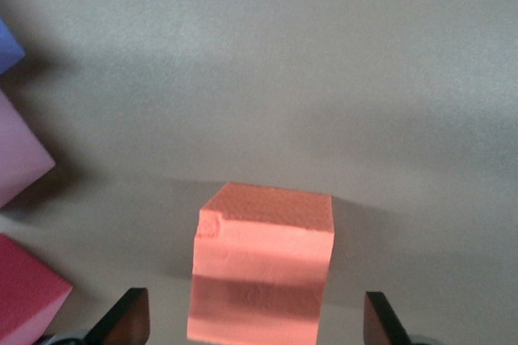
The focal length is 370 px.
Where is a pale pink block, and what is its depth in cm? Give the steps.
Location: (263, 238)
Edges: (193, 256), (326, 278)
Apparent span = sqrt((326 - 193)^2 + (278 - 256)^2) = 135 px
Physical span ≈ 5.8 cm
Distance from the camera = focal length * physical span / apparent span = 370 * 5.8 / 135 = 15.9 cm
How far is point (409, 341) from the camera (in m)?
0.116
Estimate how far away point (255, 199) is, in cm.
18.3
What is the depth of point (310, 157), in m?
0.202
